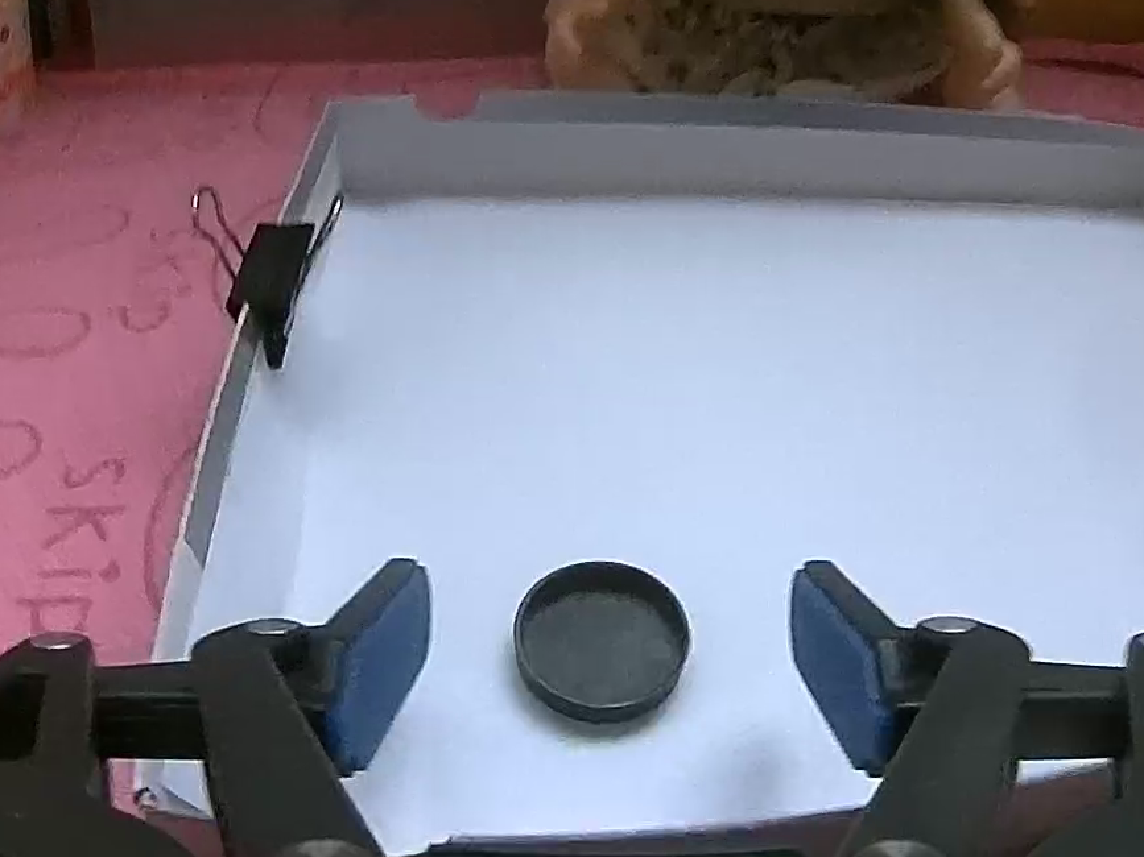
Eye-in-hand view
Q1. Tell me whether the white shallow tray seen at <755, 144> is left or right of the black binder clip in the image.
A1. right

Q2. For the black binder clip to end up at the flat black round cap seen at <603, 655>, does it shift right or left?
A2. right

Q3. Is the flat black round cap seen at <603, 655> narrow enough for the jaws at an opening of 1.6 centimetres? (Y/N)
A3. N

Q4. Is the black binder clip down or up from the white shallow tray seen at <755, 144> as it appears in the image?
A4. down

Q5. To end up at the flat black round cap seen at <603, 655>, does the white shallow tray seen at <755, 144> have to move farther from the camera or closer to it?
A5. closer

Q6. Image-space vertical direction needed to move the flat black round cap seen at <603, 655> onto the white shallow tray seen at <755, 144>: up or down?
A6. up

